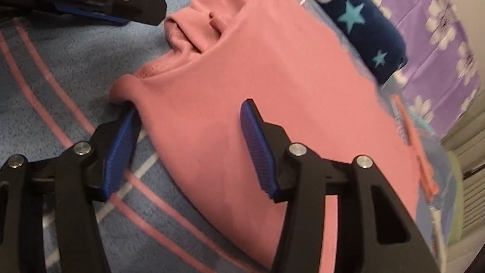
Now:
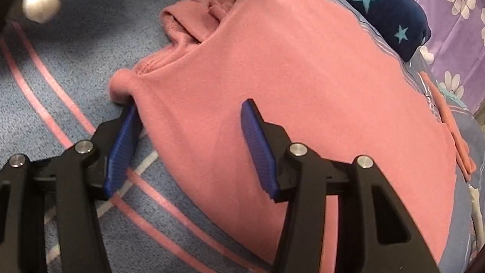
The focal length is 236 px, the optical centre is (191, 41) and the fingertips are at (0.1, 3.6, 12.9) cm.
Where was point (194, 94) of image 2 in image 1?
[194, 100]
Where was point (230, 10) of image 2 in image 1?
[231, 23]
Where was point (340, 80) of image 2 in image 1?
[322, 96]
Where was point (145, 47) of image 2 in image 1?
[146, 51]
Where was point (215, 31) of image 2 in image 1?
[217, 42]
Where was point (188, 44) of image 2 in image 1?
[190, 52]
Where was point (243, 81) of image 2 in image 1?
[239, 90]
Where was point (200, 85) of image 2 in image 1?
[200, 93]
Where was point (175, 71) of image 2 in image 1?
[178, 78]
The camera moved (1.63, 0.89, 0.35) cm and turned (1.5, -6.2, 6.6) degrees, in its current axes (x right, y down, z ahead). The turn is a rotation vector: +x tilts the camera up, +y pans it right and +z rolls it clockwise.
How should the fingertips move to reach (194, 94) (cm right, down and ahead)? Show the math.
Match in image 1: (194, 100)
Lens distortion: small
With the camera's turn undone = (194, 100) rotated by (-1.5, 6.2, -6.6) degrees = (227, 105)
Shift in x = 227 − 194 = 33 px
Pixels from centre = 227 − 191 = 36 px
Depth = (focal length × move right − pixels from centre × move ahead) ÷ shift = (236 × 1.63 − 36 × 0.35) ÷ 33 = (384.68 − 12.6) ÷ 33 = 372.08 ÷ 33 = 11.3 cm
Right of the camera = (x − centre x) × depth ÷ focal length = (194 − 191) × 11.3 ÷ 236 = 0.1 cm
Down from the camera = (y − centre y) × depth ÷ focal length = (94 − 41) × 11.3 ÷ 236 = 2.5 cm
Offset = (right, down, depth) − fingertips = (0.1, 2.5, 11.3) − (0.1, 3.6, 12.9) = (0.0, -1.1, -1.6) cm
If I closed now, would that point be between the fingertips? maybe
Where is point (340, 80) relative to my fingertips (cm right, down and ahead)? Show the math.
Match in image 1: (322, 96)
Lens distortion: too large to triangulate
Depth by eye ≈ 15.4 cm
Right of the camera ≈ 11.5 cm
Down from the camera ≈ 2.9 cm
Offset = (right, down, depth) − fingertips = (11.5, 2.9, 15.4) − (0.1, 3.6, 12.9) = (11.4, -0.7, 2.5) cm
If I closed now, would that point be between the fingertips? no
